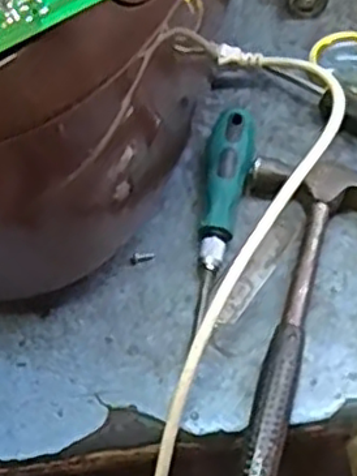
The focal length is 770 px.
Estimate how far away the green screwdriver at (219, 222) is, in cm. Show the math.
Opposite edges: (233, 108), (194, 335)
Actual size across the view ≈ 15.0 cm
Size in pixels = √((233 − 194)² + (335 − 108)²) = 230 px
Distance from the camera = focal length × actual size ÷ size in pixels = 770 × 15.0 ÷ 230 = 50.2 cm
